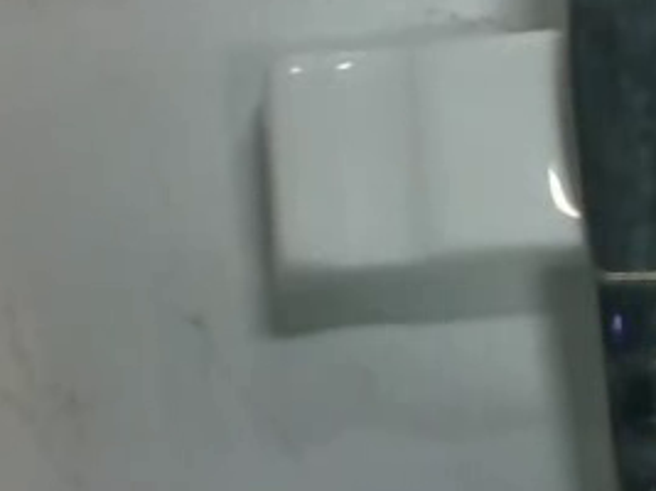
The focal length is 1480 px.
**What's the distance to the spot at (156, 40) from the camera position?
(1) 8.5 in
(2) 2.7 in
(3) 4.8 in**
(1) 8.5 in

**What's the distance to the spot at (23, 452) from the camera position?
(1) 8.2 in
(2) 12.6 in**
(1) 8.2 in

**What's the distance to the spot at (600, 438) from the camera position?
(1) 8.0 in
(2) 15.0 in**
(1) 8.0 in

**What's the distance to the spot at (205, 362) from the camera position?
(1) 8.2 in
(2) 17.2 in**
(1) 8.2 in

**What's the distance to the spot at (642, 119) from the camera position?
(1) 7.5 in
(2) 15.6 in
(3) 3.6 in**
(1) 7.5 in

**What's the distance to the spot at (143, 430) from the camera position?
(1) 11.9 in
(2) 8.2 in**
(2) 8.2 in

